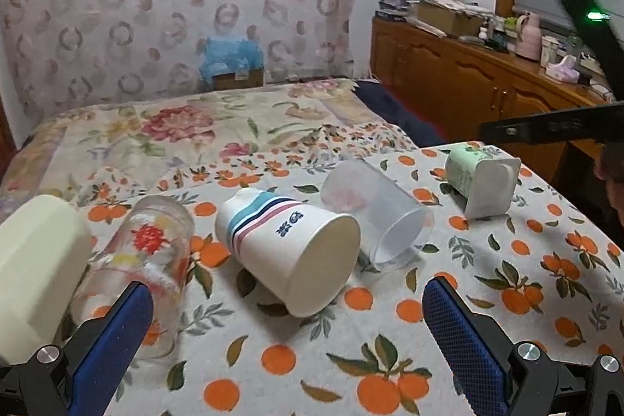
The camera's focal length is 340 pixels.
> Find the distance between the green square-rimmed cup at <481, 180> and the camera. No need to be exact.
0.28 metres
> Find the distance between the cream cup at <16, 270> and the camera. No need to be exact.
0.15 metres
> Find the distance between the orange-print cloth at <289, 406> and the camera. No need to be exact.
0.16 metres
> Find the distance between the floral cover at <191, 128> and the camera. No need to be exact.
1.10 metres
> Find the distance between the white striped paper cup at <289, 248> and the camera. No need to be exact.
0.19 metres
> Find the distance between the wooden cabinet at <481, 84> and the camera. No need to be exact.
1.36 metres
